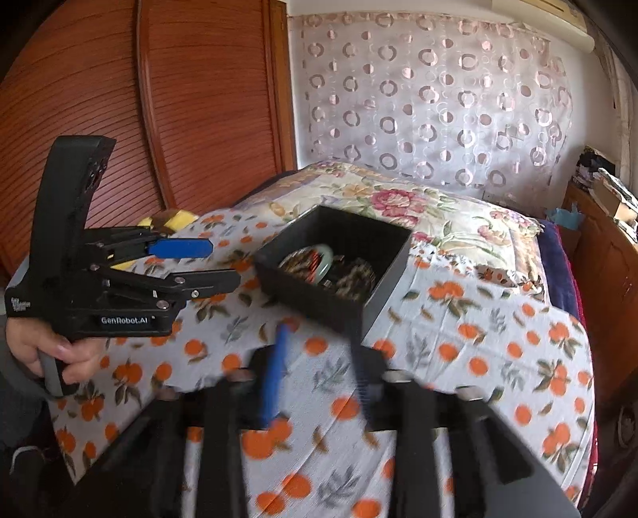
Along the camera's viewing axis, the surface at (272,180) is 125.2 centimeters out.
Measured in 3D, the distance from the surface at (394,273) to the surface at (463,185) is 193.8 centimeters.
Between the surface at (462,440) and the surface at (201,409), the distance is 7.7 centimeters.
The distance between the lens and the surface at (201,409) is 6.0 centimeters.
Looking through the camera, the surface at (394,273) is about 23.4 centimeters away.
